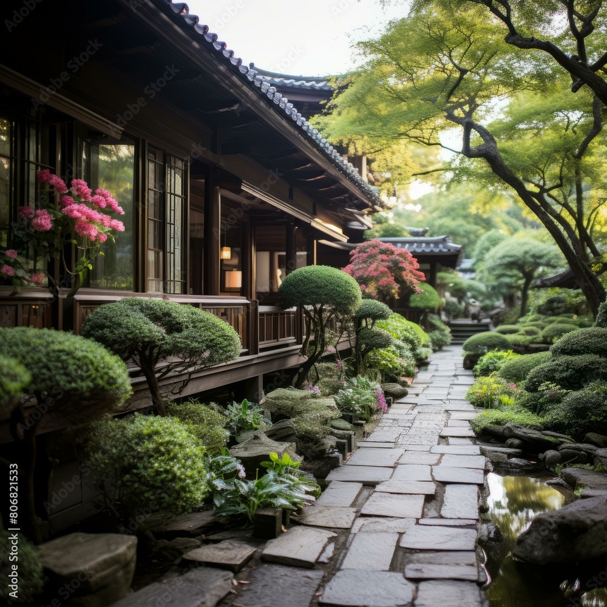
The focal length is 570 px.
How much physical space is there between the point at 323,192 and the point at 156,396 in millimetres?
10026

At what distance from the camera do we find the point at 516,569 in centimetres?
475

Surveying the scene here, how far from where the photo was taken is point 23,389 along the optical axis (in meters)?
3.27

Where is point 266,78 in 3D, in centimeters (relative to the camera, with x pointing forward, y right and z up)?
(1634, -106, 650)

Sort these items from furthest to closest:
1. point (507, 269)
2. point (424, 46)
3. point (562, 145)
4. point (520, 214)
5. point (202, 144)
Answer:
point (520, 214), point (507, 269), point (562, 145), point (424, 46), point (202, 144)

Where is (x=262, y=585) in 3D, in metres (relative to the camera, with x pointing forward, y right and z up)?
(4.00, -0.29, -1.99)

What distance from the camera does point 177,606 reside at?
3564 millimetres

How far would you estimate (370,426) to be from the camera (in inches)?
385

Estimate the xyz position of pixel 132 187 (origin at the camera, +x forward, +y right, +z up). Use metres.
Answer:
(6.68, -2.02, 1.37)

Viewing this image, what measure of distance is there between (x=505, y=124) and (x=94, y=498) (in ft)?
45.8

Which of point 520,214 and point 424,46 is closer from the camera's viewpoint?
point 424,46

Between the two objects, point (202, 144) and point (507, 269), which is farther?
point (507, 269)

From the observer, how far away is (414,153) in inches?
1629

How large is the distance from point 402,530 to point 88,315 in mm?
3356

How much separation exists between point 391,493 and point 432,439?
289 centimetres

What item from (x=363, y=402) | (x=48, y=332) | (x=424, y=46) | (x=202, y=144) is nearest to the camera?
(x=48, y=332)

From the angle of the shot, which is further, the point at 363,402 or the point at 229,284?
the point at 229,284

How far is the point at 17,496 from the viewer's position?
4.22 metres

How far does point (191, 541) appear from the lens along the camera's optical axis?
473 centimetres

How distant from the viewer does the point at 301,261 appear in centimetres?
1877

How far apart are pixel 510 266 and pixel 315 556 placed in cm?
2841

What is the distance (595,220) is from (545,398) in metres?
10.8

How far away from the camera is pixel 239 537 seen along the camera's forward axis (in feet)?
15.9
